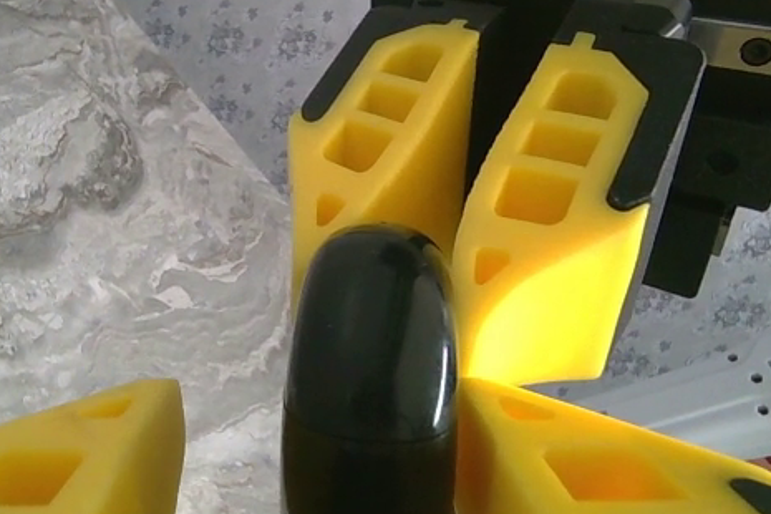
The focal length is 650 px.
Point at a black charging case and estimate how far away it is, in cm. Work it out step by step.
Location: (368, 400)
Edge pixels: (286, 395), (455, 395)
Size in pixels = 455 - 286 = 169 px
Physical size ~ 2.0 cm
Depth = focal length * physical size / size in pixels = 650 * 2.0 / 169 = 7.7 cm
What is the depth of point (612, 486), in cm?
6.5
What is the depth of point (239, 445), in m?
0.471
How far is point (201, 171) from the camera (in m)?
0.626
